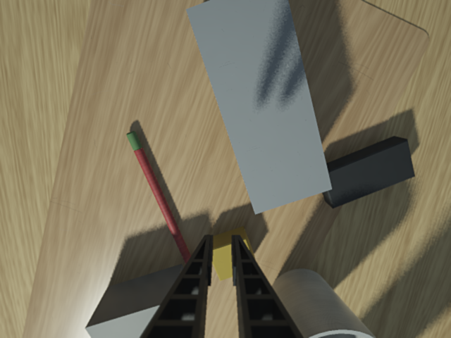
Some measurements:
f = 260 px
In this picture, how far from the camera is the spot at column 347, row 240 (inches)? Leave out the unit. 9.4
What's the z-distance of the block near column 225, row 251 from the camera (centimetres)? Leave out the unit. 21.0
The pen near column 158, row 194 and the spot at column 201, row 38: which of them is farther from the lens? pen near column 158, row 194
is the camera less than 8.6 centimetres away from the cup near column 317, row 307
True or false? false
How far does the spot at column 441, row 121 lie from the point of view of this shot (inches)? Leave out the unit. 8.3
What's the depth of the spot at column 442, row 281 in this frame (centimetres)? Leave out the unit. 25.7
